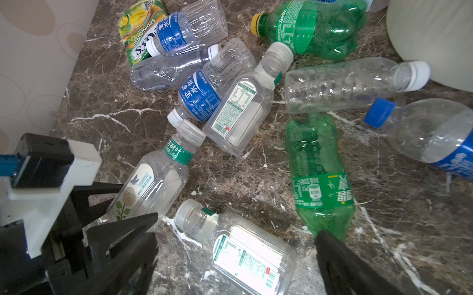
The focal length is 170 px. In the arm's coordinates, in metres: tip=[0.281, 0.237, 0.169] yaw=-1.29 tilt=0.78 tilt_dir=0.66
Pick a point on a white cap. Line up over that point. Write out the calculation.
White cap: at (419, 66)
Where the gripper would land: (272, 208)
Offset right in the image ≈ 0.178 m
Offset up in the image ≈ 0.151 m
Image right, in the arm's axes = (cos(yaw), sin(yaw)) = (cos(-1.29), sin(-1.29)) = (0.277, -0.961)
Image up, in the arm's axes = (-sin(yaw), cos(yaw)) = (0.961, 0.277)
Move = offset right · image right + offset up · image up = 0.178 · (0.277, -0.961) + 0.151 · (0.961, 0.277) = (0.194, -0.129) m
Target = tip + move = (0.281, 0.237) + (0.194, -0.129) = (0.475, 0.108) m
Distance to move = √(0.194² + (-0.129)²) = 0.233 m
Lined up before moving (within 0.02 m)? 0.233 ≥ 0.02, so no
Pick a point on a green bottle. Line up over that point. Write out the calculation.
Green bottle: at (321, 184)
Where the gripper would land: (272, 208)
Offset right in the image ≈ 0.059 m
Offset up in the image ≈ 0.030 m
Image right, in the arm's axes = (cos(yaw), sin(yaw)) = (cos(-1.29), sin(-1.29)) = (0.277, -0.961)
Image up, in the arm's axes = (-sin(yaw), cos(yaw)) = (0.961, 0.277)
Move = offset right · image right + offset up · image up = 0.059 · (0.277, -0.961) + 0.030 · (0.961, 0.277) = (0.045, -0.048) m
Target = tip + move = (0.281, 0.237) + (0.045, -0.048) = (0.326, 0.189) m
Distance to move = √(0.045² + (-0.048)²) = 0.066 m
Lined up before moving (within 0.02 m)? 0.066 ≥ 0.02, so no
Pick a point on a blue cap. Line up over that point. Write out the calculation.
Blue cap: at (380, 111)
Where the gripper would land: (272, 208)
Offset right in the image ≈ 0.130 m
Offset up in the image ≈ 0.105 m
Image right, in the arm's axes = (cos(yaw), sin(yaw)) = (cos(-1.29), sin(-1.29)) = (0.277, -0.961)
Image up, in the arm's axes = (-sin(yaw), cos(yaw)) = (0.961, 0.277)
Move = offset right · image right + offset up · image up = 0.130 · (0.277, -0.961) + 0.105 · (0.961, 0.277) = (0.137, -0.096) m
Target = tip + move = (0.281, 0.237) + (0.137, -0.096) = (0.418, 0.141) m
Distance to move = √(0.137² + (-0.096)²) = 0.167 m
Lined up before moving (within 0.02 m)? 0.167 ≥ 0.02, so no
